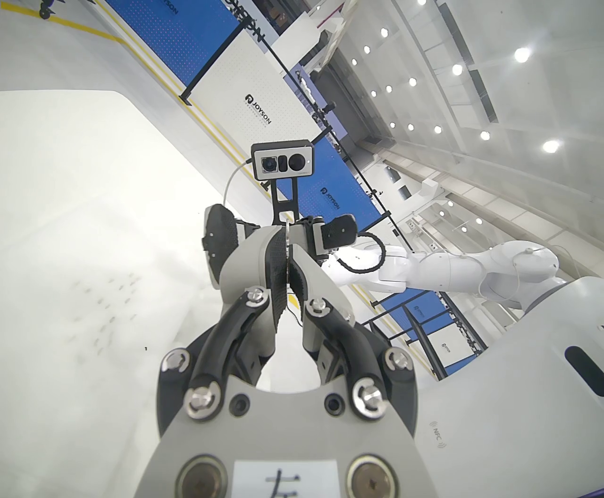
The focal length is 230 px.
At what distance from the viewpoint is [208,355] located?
0.228ft

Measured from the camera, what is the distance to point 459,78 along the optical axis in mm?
4158

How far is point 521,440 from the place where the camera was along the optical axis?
0.266 meters

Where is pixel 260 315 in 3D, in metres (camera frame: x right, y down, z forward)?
(-0.013, 0.026, 0.089)

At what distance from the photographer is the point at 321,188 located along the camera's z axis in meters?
3.121

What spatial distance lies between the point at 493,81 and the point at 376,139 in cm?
391.5

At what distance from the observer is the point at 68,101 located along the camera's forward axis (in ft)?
1.166

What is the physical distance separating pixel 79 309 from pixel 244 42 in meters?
3.148

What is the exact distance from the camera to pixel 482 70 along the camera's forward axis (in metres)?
3.631

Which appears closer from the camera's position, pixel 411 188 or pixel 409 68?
pixel 409 68

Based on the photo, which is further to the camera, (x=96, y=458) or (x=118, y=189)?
(x=118, y=189)

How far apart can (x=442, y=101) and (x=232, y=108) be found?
4910 mm

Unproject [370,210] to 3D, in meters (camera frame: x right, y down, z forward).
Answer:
(1.092, -0.568, 3.230)

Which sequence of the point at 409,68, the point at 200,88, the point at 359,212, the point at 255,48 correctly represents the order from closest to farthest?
the point at 255,48 → the point at 200,88 → the point at 359,212 → the point at 409,68

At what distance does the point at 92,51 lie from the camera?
1656 mm

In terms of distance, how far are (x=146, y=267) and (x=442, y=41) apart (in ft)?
20.039

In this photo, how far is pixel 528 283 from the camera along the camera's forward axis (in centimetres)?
41.7
